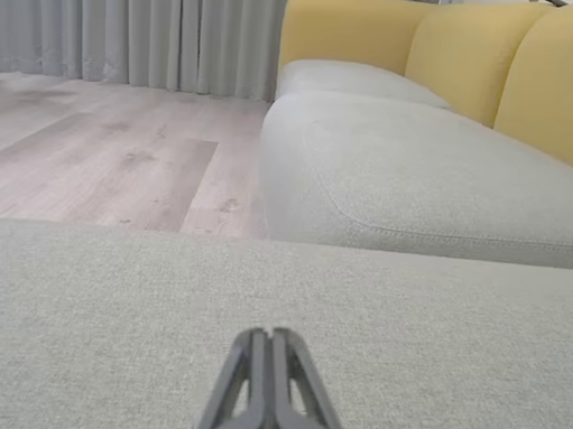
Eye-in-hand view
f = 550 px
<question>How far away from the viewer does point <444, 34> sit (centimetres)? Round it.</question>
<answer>228</answer>
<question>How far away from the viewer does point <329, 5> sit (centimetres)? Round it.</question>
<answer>282</answer>
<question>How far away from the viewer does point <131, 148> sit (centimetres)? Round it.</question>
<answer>218</answer>
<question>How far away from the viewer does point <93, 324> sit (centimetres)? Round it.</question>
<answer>30</answer>
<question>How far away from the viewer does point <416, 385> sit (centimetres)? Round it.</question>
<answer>27</answer>
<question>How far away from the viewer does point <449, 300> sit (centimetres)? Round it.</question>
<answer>37</answer>
